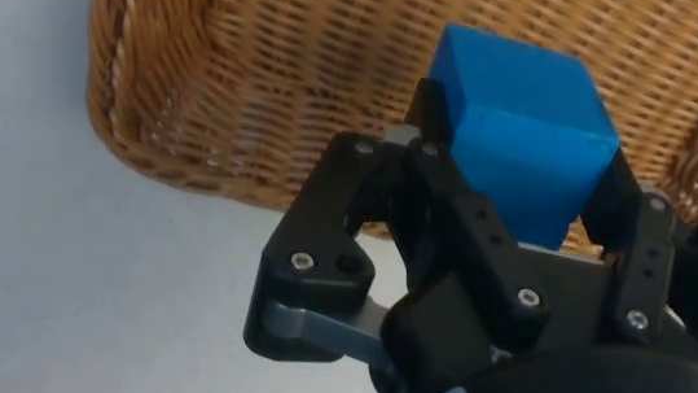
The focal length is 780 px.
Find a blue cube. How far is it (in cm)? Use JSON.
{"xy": [534, 135], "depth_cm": 20.1}
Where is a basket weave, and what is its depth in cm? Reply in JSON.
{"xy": [251, 39], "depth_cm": 32.7}
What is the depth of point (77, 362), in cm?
46.1
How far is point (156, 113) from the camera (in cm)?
30.7
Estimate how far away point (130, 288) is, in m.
0.428
